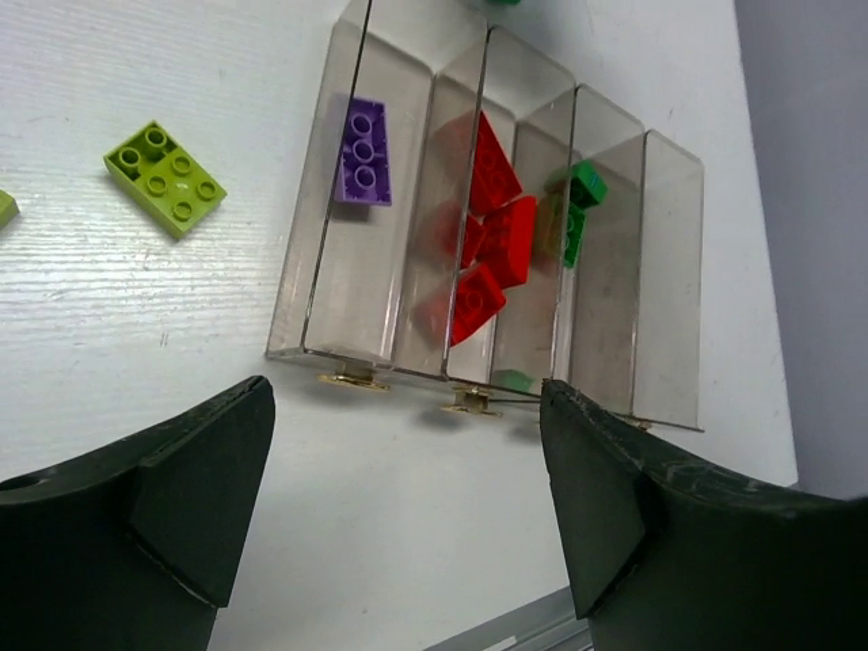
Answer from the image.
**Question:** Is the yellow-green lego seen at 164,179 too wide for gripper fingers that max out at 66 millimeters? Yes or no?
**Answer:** no

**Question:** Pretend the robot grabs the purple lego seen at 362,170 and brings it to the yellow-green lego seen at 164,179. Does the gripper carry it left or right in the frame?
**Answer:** left

